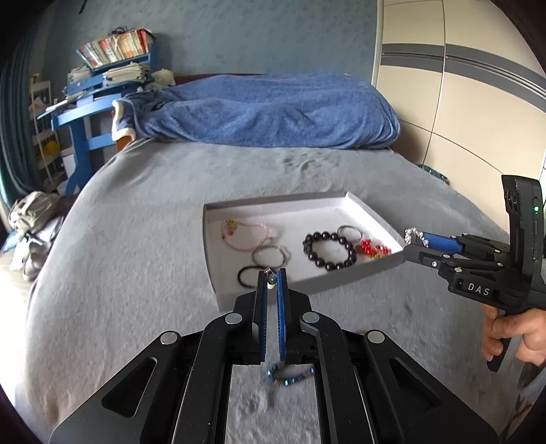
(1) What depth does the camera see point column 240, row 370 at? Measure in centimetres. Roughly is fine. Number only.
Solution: 17
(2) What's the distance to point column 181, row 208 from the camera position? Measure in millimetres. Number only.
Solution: 381
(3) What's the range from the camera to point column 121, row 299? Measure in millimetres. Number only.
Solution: 203
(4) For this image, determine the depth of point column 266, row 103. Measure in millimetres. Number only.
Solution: 830
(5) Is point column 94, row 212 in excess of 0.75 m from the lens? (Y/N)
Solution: N.
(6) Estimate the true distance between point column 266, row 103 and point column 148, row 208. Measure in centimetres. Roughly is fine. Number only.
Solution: 72
